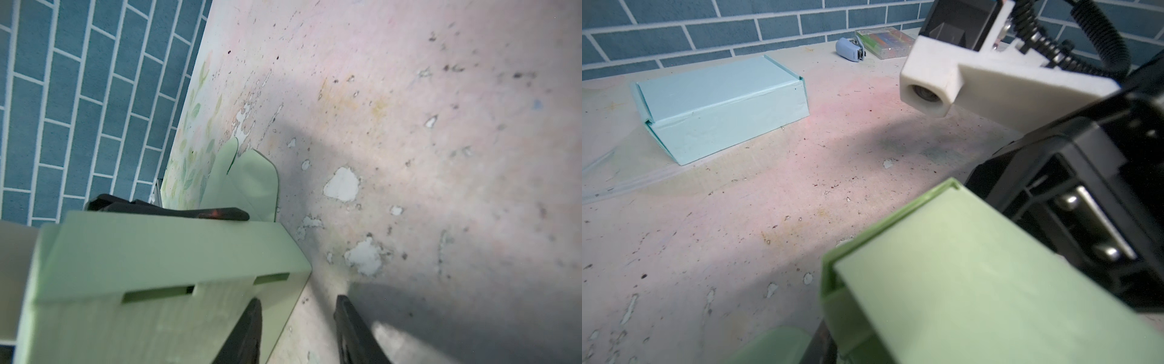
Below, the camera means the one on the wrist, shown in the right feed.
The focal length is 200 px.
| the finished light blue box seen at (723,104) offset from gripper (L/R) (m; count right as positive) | -0.14 |
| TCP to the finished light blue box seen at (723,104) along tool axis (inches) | 6 |
